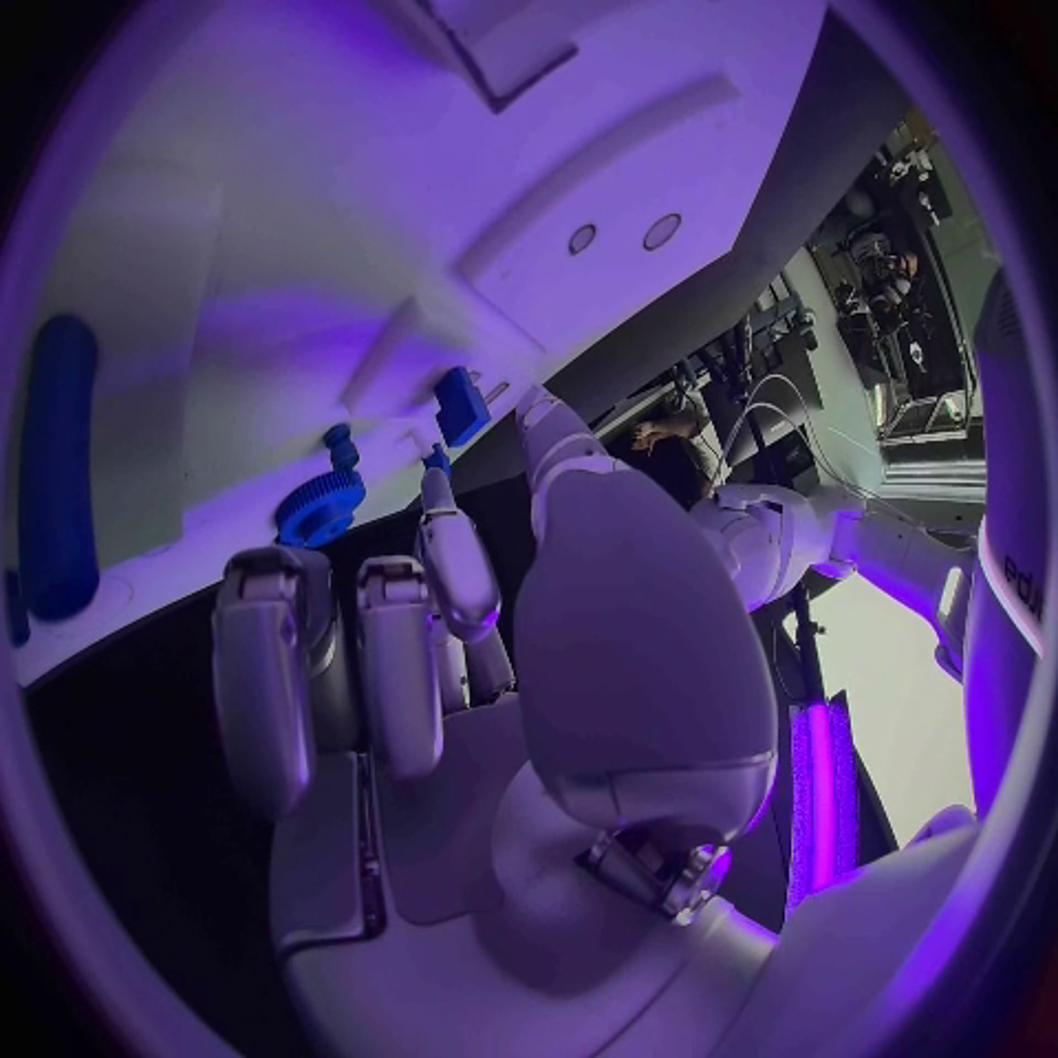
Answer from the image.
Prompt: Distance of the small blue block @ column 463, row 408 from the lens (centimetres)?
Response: 13 cm

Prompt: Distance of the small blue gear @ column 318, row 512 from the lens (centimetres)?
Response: 15 cm

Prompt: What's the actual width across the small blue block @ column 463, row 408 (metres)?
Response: 0.02 m

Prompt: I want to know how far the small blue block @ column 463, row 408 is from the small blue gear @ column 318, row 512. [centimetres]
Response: 11 cm

